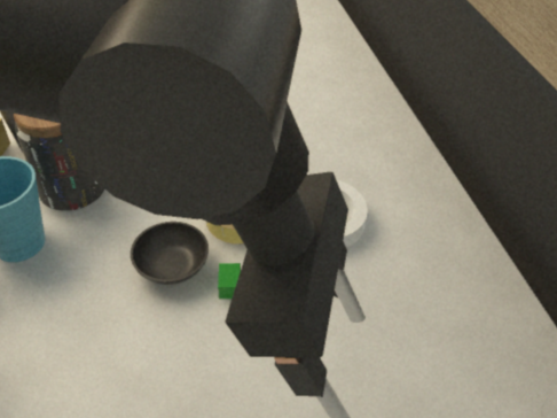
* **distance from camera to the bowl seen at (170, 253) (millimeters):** 705
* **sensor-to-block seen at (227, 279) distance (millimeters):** 658
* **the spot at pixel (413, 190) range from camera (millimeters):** 800
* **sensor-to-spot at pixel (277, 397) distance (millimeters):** 587
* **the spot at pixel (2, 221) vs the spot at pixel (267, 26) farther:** spot at pixel (2, 221)
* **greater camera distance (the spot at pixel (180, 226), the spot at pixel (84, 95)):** spot at pixel (180, 226)
